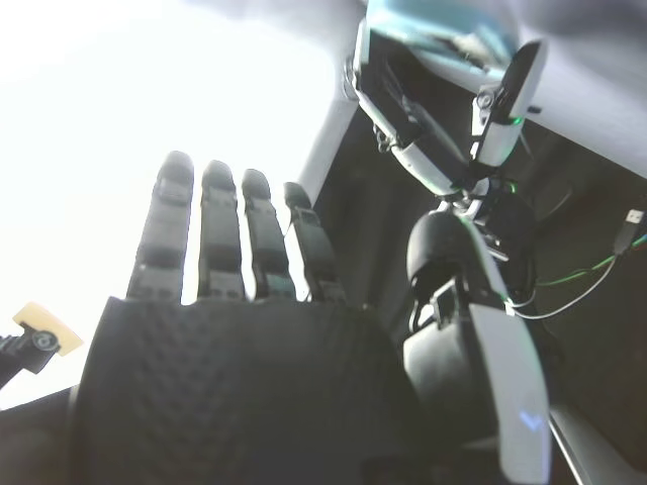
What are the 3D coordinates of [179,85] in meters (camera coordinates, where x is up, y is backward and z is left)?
(0.243, -0.444, 0.207)

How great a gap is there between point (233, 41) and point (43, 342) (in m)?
0.432

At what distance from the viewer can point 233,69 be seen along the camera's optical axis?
476mm

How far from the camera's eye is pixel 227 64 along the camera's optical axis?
1.535ft

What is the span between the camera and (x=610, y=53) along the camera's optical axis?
288 millimetres

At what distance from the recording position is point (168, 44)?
40.7cm

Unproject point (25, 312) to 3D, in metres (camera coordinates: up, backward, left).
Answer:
(-0.047, -0.329, 0.311)

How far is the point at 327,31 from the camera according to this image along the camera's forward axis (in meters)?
0.533

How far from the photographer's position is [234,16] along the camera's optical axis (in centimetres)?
43.6

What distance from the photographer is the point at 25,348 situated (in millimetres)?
321

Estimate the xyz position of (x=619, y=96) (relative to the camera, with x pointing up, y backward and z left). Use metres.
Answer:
(0.188, -0.359, -0.316)

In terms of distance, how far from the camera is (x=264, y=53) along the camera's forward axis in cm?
49.2

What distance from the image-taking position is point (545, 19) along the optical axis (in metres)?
0.290
